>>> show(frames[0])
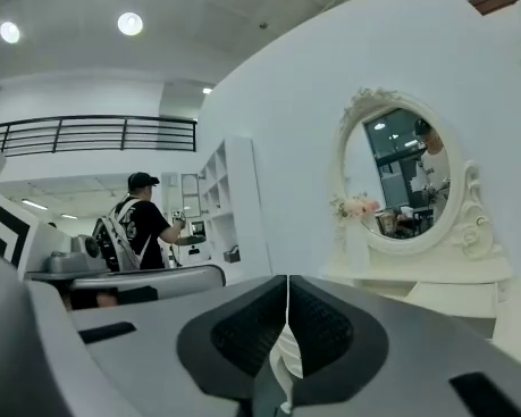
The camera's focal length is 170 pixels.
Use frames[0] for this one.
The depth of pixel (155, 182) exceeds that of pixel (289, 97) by 28cm.
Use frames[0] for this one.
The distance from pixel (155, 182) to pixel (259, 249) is 100cm.
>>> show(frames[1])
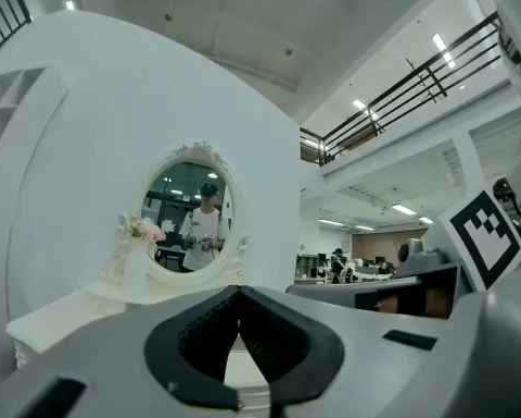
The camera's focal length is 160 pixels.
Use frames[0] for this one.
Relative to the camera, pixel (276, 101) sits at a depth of 114cm.
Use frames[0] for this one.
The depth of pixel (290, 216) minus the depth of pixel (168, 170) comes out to -263cm.
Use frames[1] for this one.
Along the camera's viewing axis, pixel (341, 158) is 294cm out.
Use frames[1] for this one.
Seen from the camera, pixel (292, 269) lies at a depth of 93cm.
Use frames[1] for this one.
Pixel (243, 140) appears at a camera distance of 92cm.
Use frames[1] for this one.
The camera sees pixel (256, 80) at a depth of 423cm.
